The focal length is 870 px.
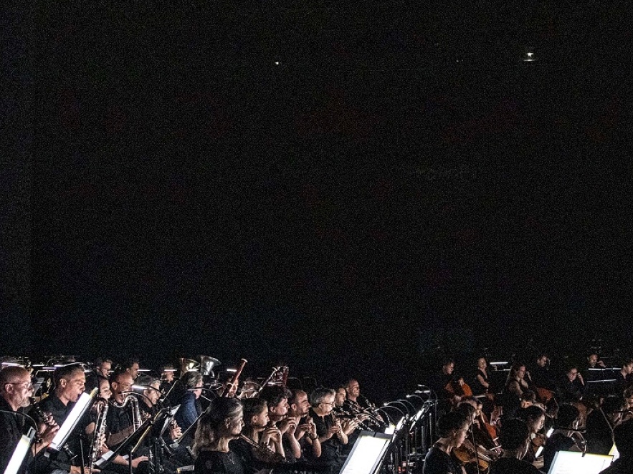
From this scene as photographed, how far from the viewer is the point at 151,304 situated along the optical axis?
18865mm

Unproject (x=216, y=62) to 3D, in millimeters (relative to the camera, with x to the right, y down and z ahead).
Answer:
(-1986, -3563, 18267)

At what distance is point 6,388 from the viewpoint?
6.35 meters

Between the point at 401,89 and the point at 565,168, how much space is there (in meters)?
4.24

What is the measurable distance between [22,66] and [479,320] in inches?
425

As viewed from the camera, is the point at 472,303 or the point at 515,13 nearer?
the point at 515,13

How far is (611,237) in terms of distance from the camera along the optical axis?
19677mm

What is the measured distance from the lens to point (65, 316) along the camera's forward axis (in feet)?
60.3

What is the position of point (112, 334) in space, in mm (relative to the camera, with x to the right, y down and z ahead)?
(-4071, 1978, 18458)

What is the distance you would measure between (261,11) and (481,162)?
6.22m

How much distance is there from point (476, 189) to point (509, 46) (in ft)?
12.8

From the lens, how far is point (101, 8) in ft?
55.9

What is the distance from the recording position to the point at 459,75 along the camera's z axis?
18.6 m

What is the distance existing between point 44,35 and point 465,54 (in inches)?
322

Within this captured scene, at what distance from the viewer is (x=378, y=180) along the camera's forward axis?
20.0m

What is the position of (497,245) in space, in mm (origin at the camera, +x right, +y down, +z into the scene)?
(4247, 209, 19954)

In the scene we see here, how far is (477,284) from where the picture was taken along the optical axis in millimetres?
19927

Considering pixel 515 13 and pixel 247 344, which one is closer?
pixel 515 13

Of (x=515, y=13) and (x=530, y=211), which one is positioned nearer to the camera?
(x=515, y=13)

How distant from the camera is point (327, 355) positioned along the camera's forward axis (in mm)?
19458

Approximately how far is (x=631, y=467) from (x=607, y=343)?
50.8 feet
